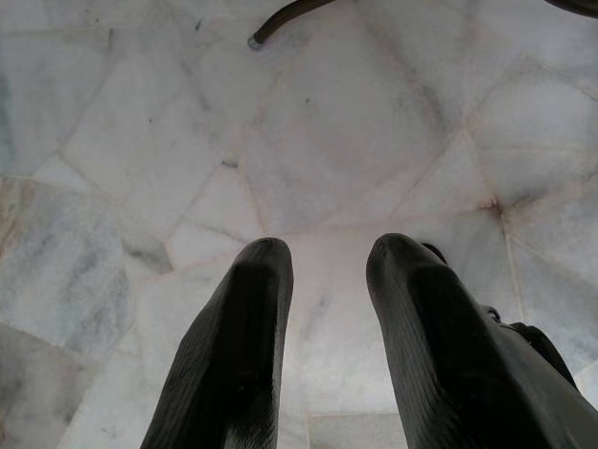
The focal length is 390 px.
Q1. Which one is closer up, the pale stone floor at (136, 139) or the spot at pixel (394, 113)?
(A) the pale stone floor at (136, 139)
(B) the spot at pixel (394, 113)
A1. B

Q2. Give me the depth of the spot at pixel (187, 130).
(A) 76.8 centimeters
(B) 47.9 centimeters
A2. A

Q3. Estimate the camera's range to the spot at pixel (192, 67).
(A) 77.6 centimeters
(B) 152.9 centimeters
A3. A

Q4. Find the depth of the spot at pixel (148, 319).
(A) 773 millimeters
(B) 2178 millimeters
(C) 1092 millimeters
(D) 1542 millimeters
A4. A

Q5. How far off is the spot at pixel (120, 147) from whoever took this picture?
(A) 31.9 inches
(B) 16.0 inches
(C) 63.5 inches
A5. A

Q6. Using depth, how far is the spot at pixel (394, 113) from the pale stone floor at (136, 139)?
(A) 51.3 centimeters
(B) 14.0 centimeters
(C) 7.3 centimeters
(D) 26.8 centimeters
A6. A

